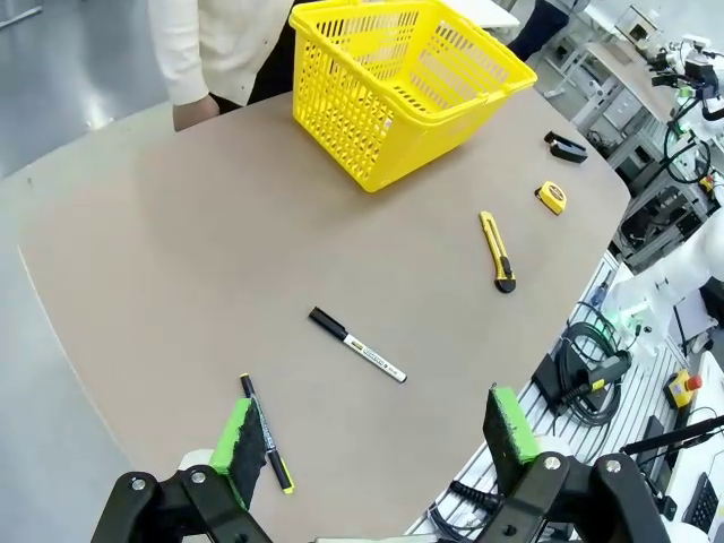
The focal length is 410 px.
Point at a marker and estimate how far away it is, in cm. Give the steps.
Pixel: (318, 316)
Edge pixels: (312, 311), (405, 380)
Size in the image = √((405 - 312)² + (380 - 311)²) = 116 px
Physical size ≈ 13.6 cm
Distance = focal length · physical size / size in the image = 410 · 13.6 / 116 = 48.1 cm
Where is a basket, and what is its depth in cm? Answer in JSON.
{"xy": [413, 55], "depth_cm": 70.7}
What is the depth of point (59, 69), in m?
1.56
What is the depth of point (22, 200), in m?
1.22
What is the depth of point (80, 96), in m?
1.53
